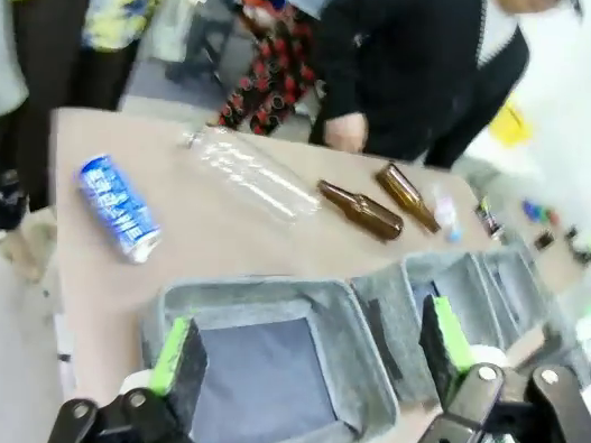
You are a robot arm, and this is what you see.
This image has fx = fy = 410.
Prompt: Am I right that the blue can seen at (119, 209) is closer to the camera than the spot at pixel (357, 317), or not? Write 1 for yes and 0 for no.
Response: 1

